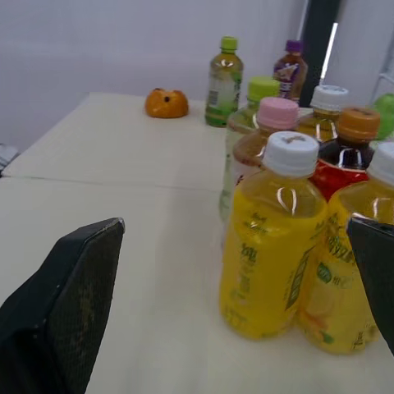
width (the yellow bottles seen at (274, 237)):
5.8 cm.
